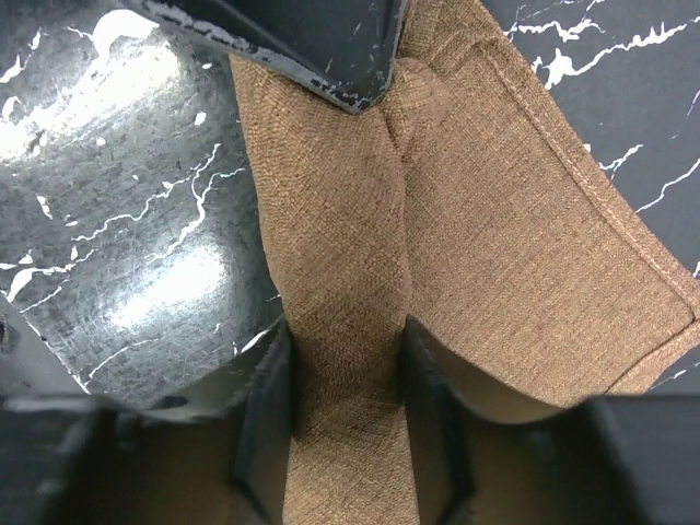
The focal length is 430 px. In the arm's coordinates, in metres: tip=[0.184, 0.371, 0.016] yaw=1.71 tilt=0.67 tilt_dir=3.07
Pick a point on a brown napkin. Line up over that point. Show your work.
Brown napkin: at (453, 207)
Going straight down, the gripper lands at: (349, 322)
Offset right in the image ≈ 0.038 m
Offset up in the image ≈ 0.039 m
Image right, in the arm's axes = (cos(yaw), sin(yaw)) = (cos(1.71), sin(1.71)) = (-0.139, 0.990)
Image up, in the arm's axes = (-sin(yaw), cos(yaw)) = (-0.990, -0.139)
Move = offset right × image right + offset up × image up = 0.038 × (-0.139, 0.990) + 0.039 × (-0.990, -0.139) = (-0.044, 0.032) m
Target = tip + move = (0.184, 0.371) + (-0.044, 0.032) = (0.140, 0.403) m
Distance to move = √((-0.044)² + 0.032²) = 0.054 m
Lined up already (within 0.02 m)? 0.054 ≥ 0.02, so no
